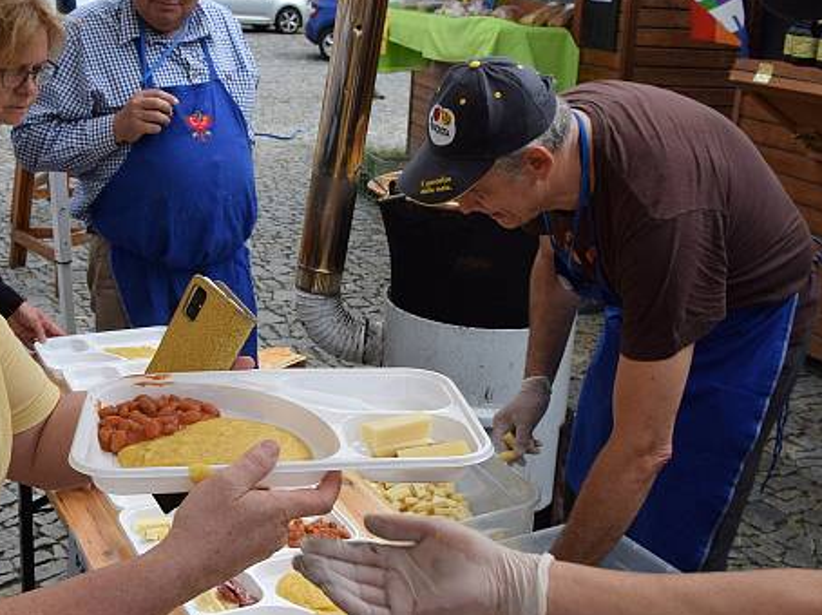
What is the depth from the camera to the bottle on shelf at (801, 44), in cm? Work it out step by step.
Edges: (800, 24), (800, 64)
True size across the view ≈ 19.0 cm
Apparent size = 64 - 24 = 40 px
Focal length ≈ 1050 px
Distance = focal length × true size / apparent size = 1050 × 19.0 / 40 = 498.8 cm
